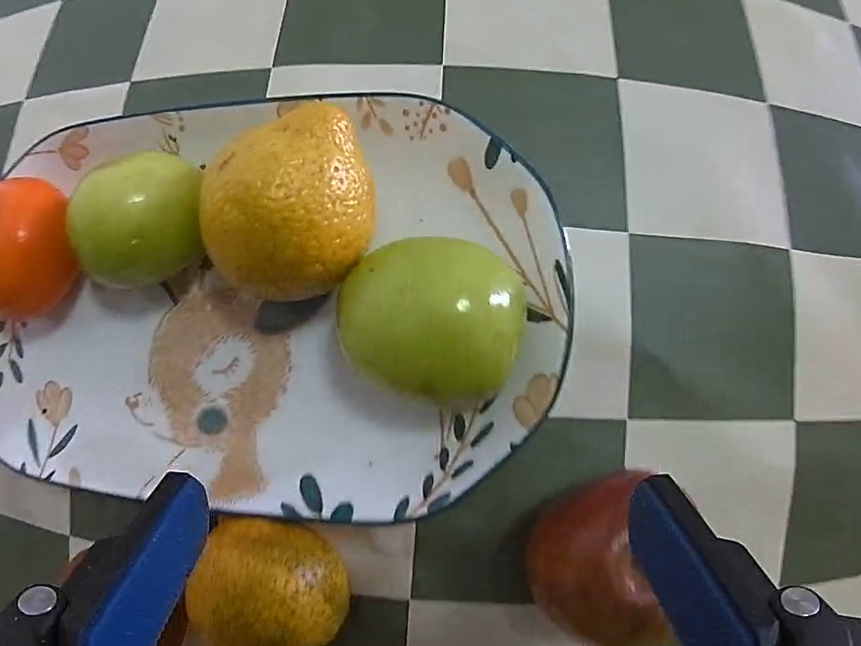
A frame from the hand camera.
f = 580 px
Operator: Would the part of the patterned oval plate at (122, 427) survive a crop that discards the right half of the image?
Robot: yes
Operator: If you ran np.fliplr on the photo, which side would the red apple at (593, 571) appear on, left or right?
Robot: left
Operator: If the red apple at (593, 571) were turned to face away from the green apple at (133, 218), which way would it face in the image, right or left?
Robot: right
